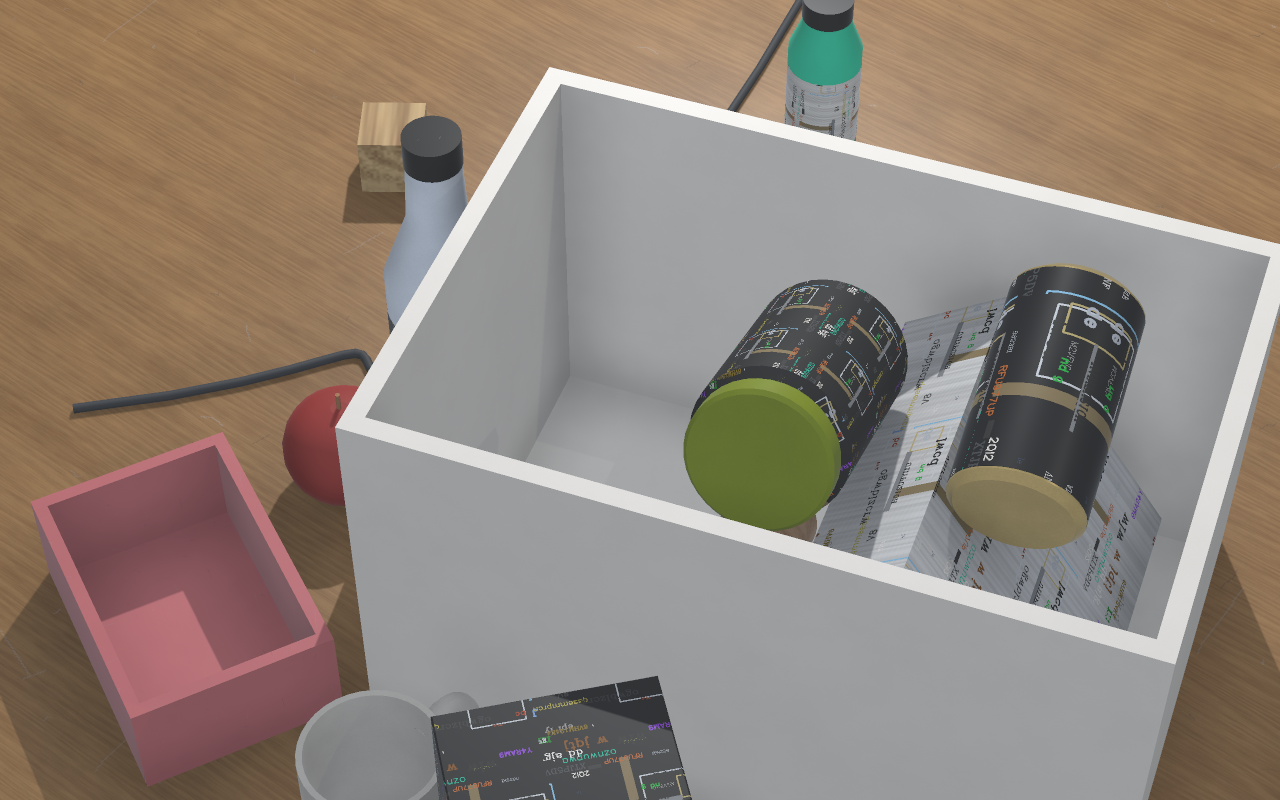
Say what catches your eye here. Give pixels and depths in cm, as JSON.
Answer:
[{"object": "bin", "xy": [187, 607], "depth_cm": 139.2}, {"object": "cube", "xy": [384, 144], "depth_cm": 158.0}]

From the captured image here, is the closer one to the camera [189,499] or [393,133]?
[189,499]

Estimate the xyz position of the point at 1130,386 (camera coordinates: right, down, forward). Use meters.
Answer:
(0.249, -0.007, 1.350)

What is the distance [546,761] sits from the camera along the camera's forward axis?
1.13 meters

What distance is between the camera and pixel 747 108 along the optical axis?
165.7cm

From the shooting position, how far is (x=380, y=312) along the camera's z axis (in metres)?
1.54

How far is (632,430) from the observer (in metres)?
1.47

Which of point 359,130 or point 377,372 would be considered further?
point 359,130

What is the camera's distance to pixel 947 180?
4.247ft

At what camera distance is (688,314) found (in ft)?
4.69

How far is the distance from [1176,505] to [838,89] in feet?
1.10

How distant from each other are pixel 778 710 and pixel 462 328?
0.24m

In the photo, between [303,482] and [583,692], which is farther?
[303,482]

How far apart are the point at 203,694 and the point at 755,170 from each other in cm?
37.6

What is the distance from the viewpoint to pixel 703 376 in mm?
1462

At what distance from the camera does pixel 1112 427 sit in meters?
1.22

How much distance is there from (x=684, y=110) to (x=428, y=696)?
31.8cm

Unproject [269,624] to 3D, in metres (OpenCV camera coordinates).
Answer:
(-0.193, 0.117, 1.384)
